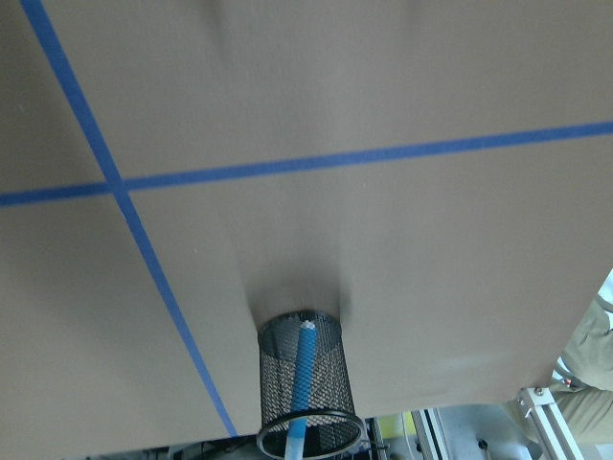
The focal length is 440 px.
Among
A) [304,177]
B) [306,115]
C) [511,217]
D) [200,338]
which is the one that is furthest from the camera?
[200,338]

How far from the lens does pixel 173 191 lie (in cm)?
31.1

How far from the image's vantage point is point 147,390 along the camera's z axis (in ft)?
1.53

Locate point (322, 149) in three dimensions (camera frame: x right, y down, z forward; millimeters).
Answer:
(11, -54, 305)

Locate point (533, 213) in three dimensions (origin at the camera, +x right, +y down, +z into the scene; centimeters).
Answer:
(19.0, -1.3, 37.1)

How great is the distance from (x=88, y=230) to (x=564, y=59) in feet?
1.14

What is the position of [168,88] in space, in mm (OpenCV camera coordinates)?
(-83, -83, 263)

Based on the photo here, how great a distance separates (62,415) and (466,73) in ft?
1.68

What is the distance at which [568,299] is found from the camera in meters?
0.46

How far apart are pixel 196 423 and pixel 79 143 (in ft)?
1.23

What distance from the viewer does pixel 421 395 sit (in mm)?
550

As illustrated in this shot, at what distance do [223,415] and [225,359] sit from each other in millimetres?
113

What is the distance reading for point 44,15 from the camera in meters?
0.23

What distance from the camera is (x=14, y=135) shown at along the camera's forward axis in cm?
26.9

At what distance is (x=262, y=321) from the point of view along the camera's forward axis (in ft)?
1.37

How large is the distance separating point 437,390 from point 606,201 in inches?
11.71

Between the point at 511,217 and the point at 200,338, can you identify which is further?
the point at 200,338

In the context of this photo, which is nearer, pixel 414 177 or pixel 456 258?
pixel 414 177

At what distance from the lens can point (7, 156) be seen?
0.910ft

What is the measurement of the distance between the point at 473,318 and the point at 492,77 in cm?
26.3

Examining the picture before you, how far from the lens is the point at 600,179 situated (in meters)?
0.36

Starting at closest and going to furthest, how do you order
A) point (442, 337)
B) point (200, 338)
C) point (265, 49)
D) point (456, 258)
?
point (265, 49) → point (456, 258) → point (200, 338) → point (442, 337)

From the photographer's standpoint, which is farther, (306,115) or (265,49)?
(306,115)
